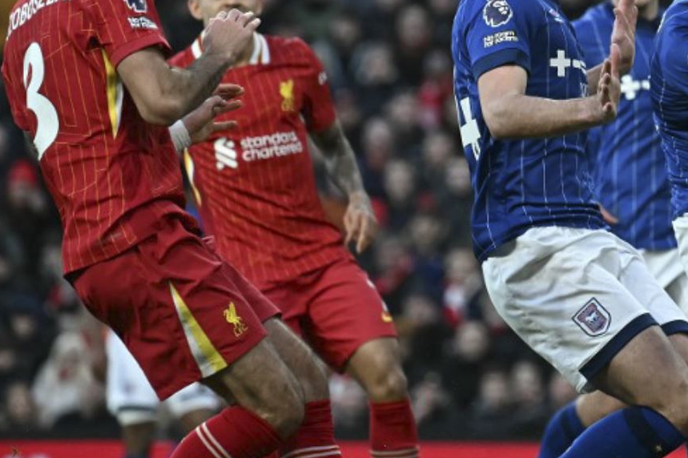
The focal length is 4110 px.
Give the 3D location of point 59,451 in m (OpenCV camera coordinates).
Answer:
(-1.89, 1.48, 27.45)

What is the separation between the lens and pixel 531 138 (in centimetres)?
1328

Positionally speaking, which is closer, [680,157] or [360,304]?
[680,157]

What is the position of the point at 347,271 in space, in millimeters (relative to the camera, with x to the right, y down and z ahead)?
(14, 188, 18433)

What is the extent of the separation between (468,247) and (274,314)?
56.1 ft

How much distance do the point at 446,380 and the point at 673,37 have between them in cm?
1503

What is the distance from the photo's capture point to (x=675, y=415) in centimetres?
1317

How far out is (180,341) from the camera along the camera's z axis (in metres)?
13.3

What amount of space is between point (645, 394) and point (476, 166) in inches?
51.8

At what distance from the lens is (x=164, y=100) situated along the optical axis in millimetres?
12951

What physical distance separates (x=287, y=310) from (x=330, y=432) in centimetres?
355

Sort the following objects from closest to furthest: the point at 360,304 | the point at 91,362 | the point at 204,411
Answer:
the point at 360,304, the point at 204,411, the point at 91,362

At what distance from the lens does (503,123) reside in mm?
13222

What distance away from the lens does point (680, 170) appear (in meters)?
15.2

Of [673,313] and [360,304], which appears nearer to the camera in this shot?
[673,313]

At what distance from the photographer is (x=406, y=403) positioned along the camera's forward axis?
1815 cm

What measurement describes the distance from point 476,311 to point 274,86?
12221 millimetres

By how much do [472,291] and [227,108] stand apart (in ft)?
54.0

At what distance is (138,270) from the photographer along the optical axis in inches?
524

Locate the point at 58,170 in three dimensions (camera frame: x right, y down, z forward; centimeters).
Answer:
(-94, -19, 1356)

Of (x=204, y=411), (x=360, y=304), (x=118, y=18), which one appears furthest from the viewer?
(x=204, y=411)

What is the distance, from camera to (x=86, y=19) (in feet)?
43.8

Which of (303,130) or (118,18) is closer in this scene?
(118,18)
